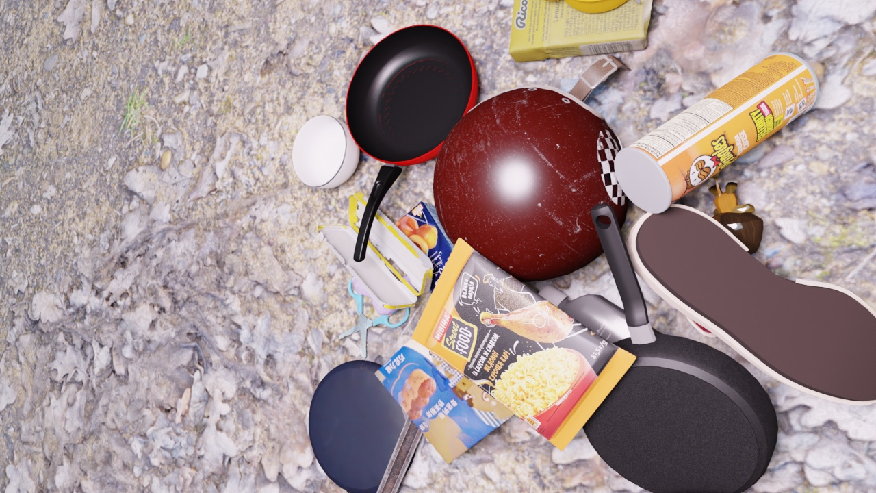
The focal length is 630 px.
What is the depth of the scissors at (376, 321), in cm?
96.1
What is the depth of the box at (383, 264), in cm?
90.1
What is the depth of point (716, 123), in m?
0.621
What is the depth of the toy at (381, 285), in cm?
92.8
